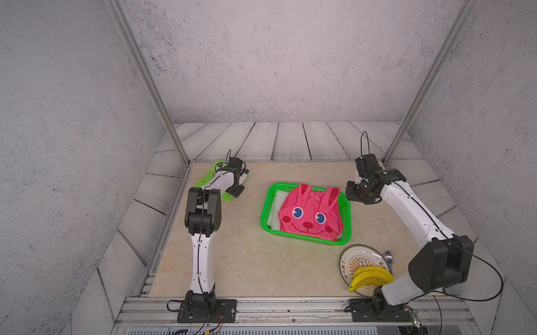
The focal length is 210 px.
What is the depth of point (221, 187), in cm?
70.8
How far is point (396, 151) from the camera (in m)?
1.186
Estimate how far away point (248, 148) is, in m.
1.205
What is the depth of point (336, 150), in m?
1.223
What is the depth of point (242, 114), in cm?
105.1
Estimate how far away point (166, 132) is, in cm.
107.6
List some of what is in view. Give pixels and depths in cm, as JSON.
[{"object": "yellow bananas", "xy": [365, 276], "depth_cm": 75.0}, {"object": "round patterned plate", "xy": [355, 257], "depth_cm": 86.3}, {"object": "aluminium front rail", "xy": [251, 312], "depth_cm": 75.8}]
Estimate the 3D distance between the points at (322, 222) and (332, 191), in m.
0.148
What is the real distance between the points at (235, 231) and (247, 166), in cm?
40.4
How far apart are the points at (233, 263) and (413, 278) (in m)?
0.625
